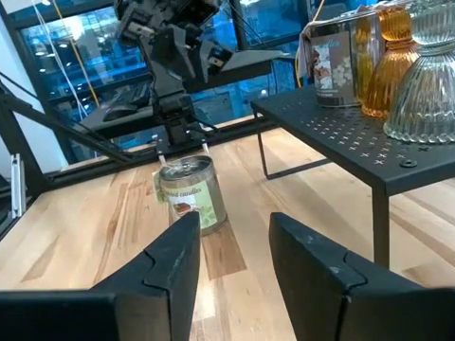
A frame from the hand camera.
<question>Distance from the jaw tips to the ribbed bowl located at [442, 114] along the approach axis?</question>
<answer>around 11 cm</answer>
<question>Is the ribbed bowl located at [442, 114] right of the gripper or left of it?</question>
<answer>right</answer>
